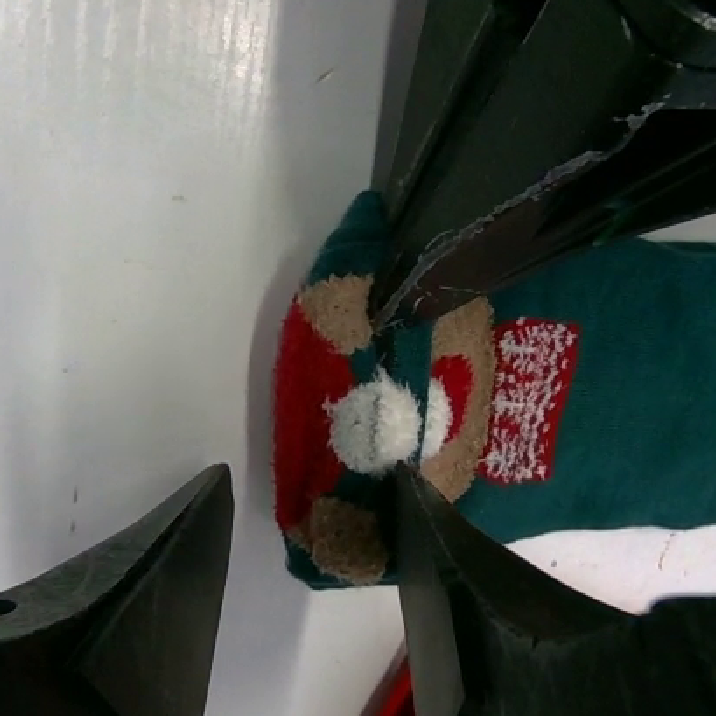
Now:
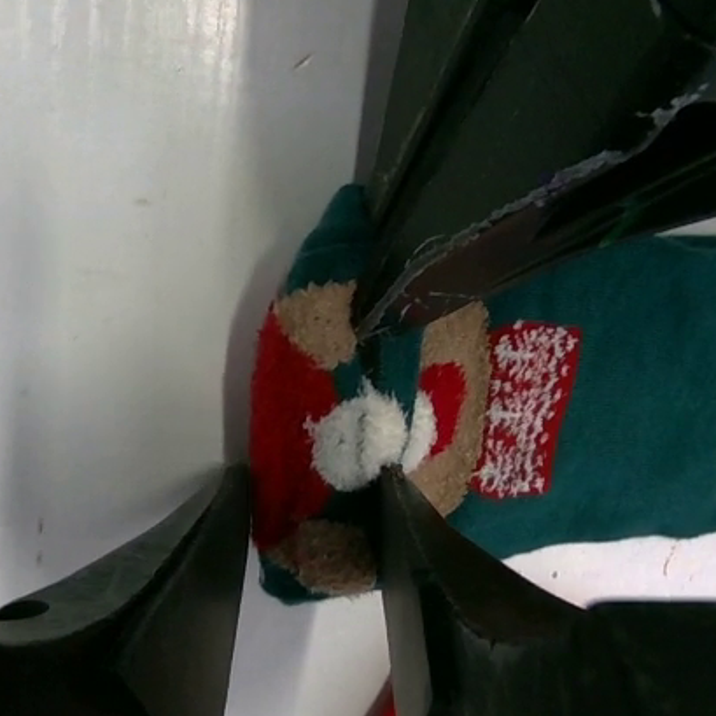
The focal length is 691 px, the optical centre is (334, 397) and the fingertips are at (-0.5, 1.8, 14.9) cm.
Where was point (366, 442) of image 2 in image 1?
[379, 424]
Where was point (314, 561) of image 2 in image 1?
[323, 539]
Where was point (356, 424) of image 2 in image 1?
[370, 407]
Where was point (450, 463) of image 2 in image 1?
[459, 450]
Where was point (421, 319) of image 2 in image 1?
[431, 313]
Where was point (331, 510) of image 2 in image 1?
[343, 489]
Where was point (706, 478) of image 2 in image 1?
[700, 471]
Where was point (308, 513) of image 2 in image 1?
[322, 491]
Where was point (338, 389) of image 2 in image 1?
[355, 373]
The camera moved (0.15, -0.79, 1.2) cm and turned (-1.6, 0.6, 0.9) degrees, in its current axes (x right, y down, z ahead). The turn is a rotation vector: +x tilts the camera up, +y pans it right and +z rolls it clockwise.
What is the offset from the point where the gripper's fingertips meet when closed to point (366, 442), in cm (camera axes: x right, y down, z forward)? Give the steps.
Same point in image 1: (379, 424)
Lens distortion: small
Corrected for the turn = (379, 424) rotated by (1.6, -0.6, -0.9) degrees = (372, 404)
Parallax in y = 404 - 442 = -38 px
Pixels from centre = 404 - 397 = 7 px
Depth = (focal length × move down - pixels from centre × move ahead) / parallax = (691 × (-0.79) - 7 × 1.2) / (-38) = (-545.89 - 8.4) / (-38) = -554.29 / (-38) = 14.6 cm
Right of the camera = (x - centre x) × depth / focal length = (366 - 334) × 14.6 / 691 = 0.7 cm
Down from the camera = (y - centre y) × depth / focal length = (442 - 397) × 14.6 / 691 = 1.0 cm
From the fingertips = (right, down, depth) - fingertips = (0.7, 1.0, 14.6) - (-0.5, 1.8, 14.9) = (1.2, -0.8, -0.3) cm
Between the fingers? yes
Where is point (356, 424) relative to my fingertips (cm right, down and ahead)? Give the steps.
Same point in image 1: (370, 407)
Lens distortion: small
Corrected for the turn = (370, 407) rotated by (1.6, -0.6, -0.9) degrees = (363, 387)
Parallax in y = 387 - 424 = -37 px
Pixels from centre = 387 - 397 = -10 px
Depth = (focal length × move down - pixels from centre × move ahead) / parallax = (691 × (-0.79) - (-10) × 1.2) / (-37) = (-545.89 - (-12)) / (-37) = -533.89 / (-37) = 14.4 cm
Right of the camera = (x - centre x) × depth / focal length = (356 - 334) × 14.4 / 691 = 0.5 cm
Down from the camera = (y - centre y) × depth / focal length = (424 - 397) × 14.4 / 691 = 0.6 cm
From the fingertips = (right, down, depth) - fingertips = (0.5, 0.6, 14.4) - (-0.5, 1.8, 14.9) = (1.0, -1.2, -0.5) cm
Between the fingers? maybe
